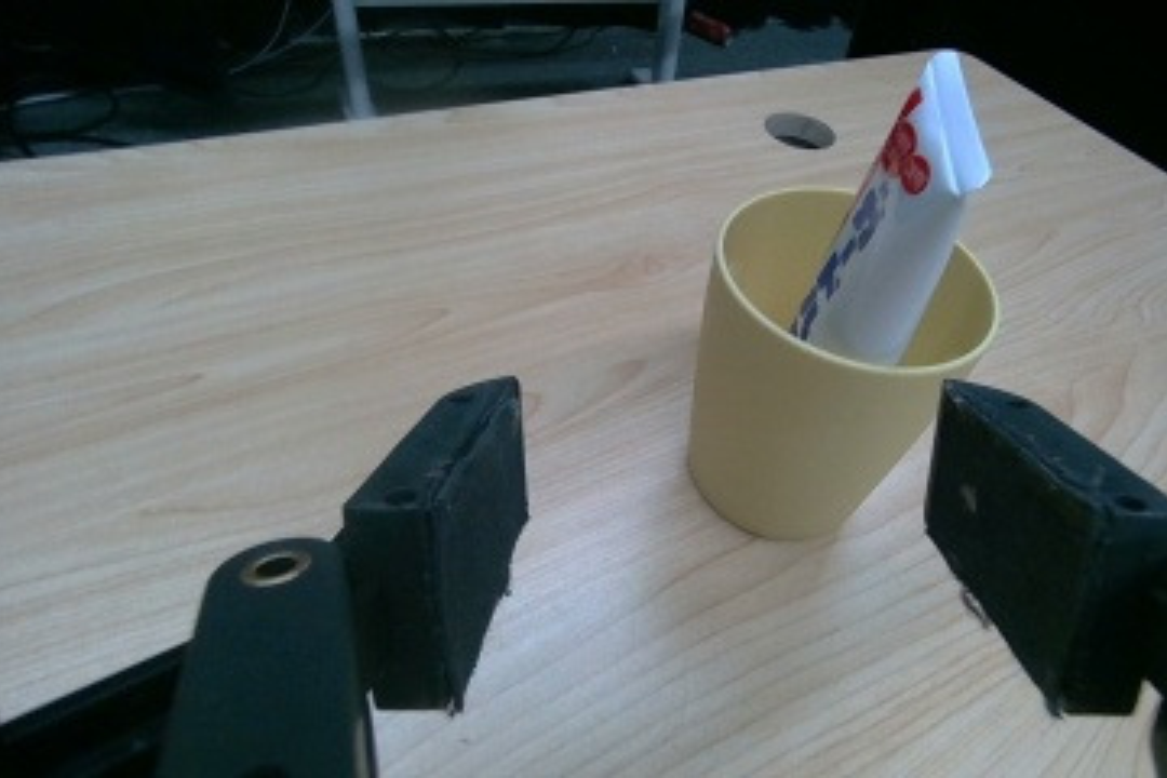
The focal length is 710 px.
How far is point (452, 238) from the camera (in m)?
0.349
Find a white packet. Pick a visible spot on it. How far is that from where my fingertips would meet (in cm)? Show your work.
Where the fingertips would meet: at (721, 436), depth ≈ 11.4 cm
White packet: at (870, 299), depth ≈ 17.4 cm
Ahead = object depth − fingertip depth = 17.4 − 11.4 = 6.0 cm
Right of the fingertips ≈ 4.2 cm
Down from the fingertips ≈ -3.0 cm
Total distance = √(ahead² + right² + down²) = √(6.0² + 4.2² + (-3.0)²) = 7.9 cm
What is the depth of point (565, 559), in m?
0.244
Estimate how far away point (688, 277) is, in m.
0.356
